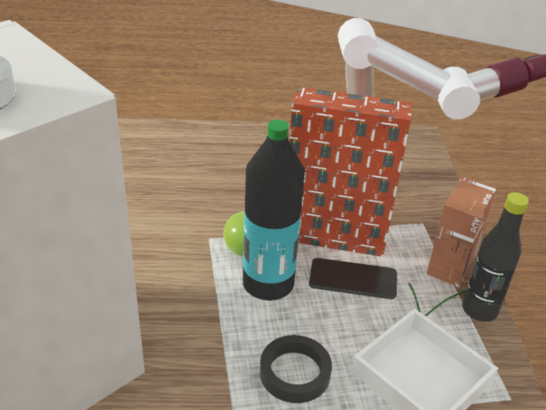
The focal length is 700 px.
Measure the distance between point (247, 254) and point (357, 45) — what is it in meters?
0.397

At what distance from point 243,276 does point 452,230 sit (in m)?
0.350

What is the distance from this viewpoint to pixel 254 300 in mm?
1143

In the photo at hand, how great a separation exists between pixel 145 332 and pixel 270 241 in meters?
0.241

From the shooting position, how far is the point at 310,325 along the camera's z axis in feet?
3.631

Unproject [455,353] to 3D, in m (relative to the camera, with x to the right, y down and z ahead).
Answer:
(0.278, 0.225, 1.057)

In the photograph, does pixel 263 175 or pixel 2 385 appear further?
pixel 263 175

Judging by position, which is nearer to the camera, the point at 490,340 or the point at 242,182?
the point at 490,340

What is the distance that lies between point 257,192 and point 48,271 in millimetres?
335

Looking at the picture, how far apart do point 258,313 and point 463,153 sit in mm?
1711

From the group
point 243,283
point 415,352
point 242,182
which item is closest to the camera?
point 415,352

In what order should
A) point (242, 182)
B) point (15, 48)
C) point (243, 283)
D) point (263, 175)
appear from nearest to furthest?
point (15, 48), point (263, 175), point (243, 283), point (242, 182)

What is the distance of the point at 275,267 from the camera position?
1.098m

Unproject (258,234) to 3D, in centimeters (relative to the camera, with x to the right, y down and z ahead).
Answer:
(-2.1, 4.5, 106.0)

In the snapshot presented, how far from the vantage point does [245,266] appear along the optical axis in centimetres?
113.0

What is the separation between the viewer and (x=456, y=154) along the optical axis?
8.572 ft

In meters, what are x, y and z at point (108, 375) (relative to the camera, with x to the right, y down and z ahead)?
(-0.228, 0.236, 0.965)

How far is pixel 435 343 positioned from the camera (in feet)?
3.554

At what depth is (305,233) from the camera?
123.9 cm

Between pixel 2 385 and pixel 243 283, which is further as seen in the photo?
pixel 243 283

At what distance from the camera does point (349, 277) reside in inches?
46.59

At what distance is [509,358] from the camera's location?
107.6cm

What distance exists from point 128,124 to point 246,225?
0.576 metres
